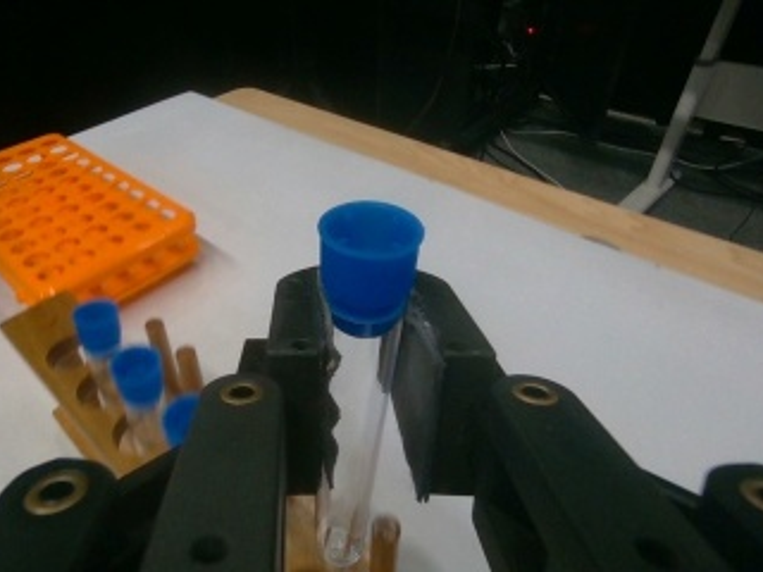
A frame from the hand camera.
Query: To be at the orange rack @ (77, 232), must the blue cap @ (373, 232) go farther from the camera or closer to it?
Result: farther
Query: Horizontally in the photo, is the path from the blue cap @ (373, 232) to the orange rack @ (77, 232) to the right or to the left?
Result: left
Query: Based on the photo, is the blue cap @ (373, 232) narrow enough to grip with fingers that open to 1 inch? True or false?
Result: True
